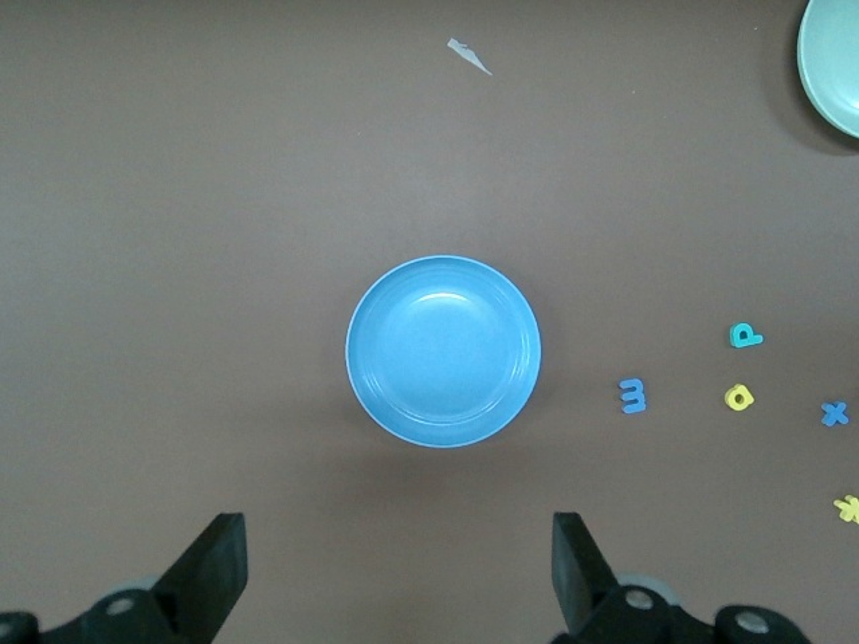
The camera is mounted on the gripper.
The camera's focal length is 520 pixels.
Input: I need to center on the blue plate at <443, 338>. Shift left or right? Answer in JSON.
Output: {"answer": "right"}
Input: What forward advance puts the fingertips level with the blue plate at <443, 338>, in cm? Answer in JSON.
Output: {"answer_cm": 39}
